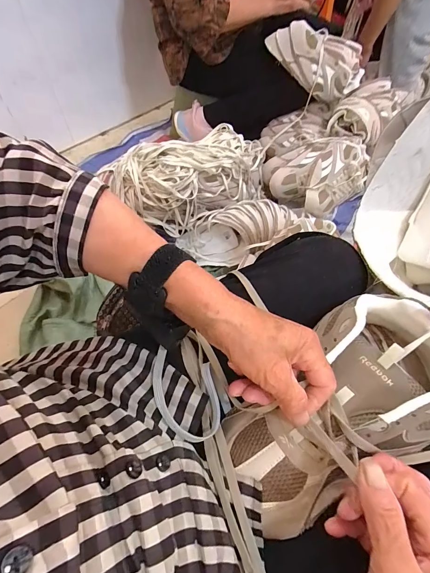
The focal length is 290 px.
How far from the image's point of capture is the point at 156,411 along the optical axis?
0.857 feet

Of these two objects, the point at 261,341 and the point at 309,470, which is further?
the point at 309,470

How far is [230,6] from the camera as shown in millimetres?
765

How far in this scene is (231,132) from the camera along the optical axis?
2.575ft

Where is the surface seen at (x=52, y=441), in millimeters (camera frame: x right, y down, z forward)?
(-102, 98, 185)

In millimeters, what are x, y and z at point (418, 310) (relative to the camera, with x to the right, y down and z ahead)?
(184, 22, 266)

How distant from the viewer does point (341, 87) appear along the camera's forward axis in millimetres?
859

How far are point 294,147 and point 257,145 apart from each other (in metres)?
0.133

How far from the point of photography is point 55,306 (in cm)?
79.5

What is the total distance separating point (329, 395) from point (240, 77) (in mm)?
1146

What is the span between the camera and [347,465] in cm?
21.3

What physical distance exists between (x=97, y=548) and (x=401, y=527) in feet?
0.559

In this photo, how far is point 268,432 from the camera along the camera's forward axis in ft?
0.847

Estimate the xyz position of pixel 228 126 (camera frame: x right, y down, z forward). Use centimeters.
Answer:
(3.4, -42.0, 78.0)

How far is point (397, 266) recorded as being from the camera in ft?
1.307

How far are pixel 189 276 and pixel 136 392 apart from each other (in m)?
0.129

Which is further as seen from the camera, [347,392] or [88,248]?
[347,392]

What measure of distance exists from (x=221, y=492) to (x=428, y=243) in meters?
0.348

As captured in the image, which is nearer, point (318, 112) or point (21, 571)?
point (21, 571)

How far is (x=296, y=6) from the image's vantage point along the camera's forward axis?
84.0 centimetres

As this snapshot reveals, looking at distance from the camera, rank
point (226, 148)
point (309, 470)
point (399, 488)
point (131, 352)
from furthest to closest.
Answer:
point (226, 148) → point (131, 352) → point (309, 470) → point (399, 488)

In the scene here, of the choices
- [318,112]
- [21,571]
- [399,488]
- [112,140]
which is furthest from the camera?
[112,140]

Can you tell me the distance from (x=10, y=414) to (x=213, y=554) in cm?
16.0
